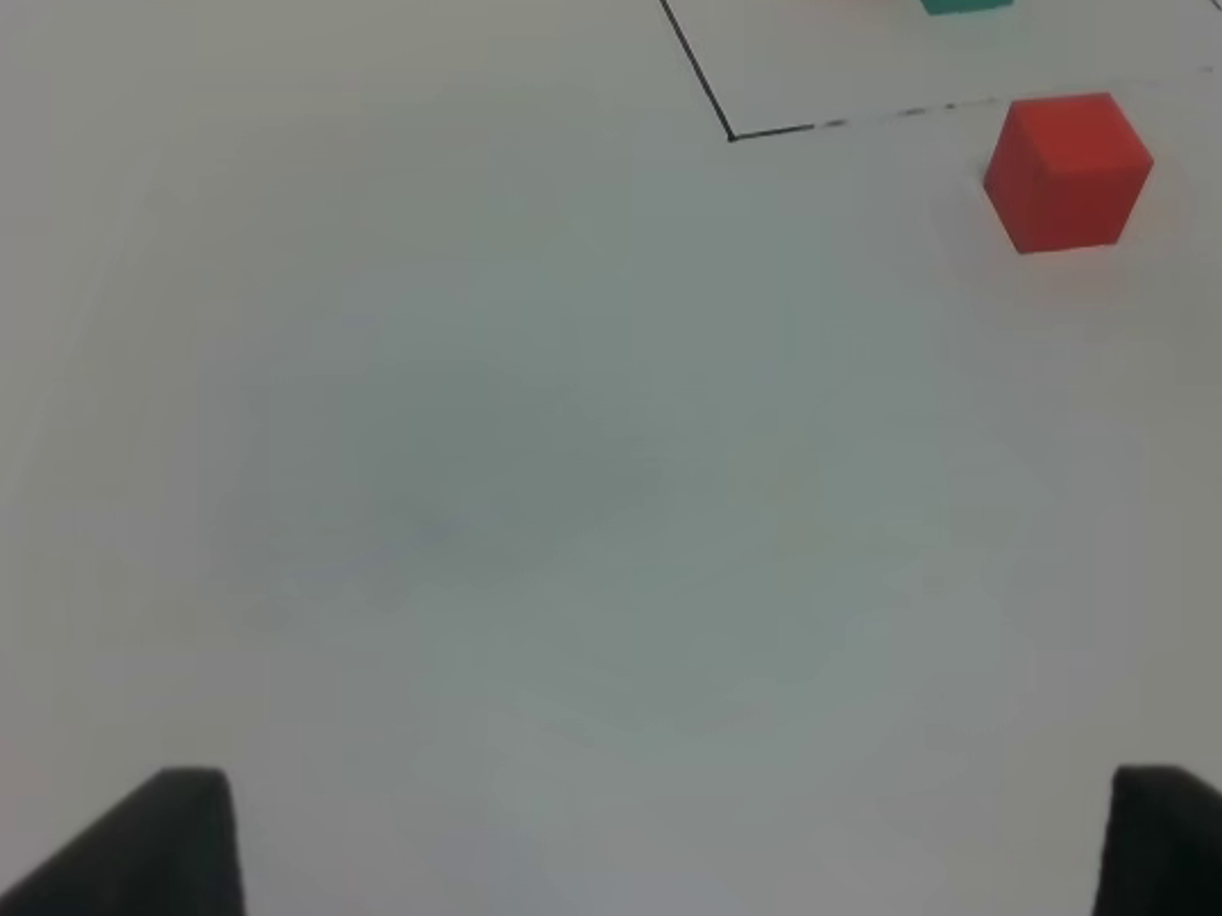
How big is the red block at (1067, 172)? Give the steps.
True span ≈ 6.0 cm
Opposite edges: (984, 181), (1151, 165)
Span in the image = √((1151 - 984)² + (181 - 165)²) = 168 px
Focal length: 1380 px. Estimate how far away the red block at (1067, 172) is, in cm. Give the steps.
Distance from the camera = focal length × true span / span in the image = 1380 × 6.0 / 168 = 49.3 cm
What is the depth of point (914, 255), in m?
0.505
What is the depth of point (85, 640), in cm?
39.9
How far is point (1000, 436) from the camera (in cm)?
45.6
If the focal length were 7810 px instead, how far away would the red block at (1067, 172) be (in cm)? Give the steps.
Distance from the camera = focal length × true span / span in the image = 7810 × 6.0 / 168 = 278.9 cm
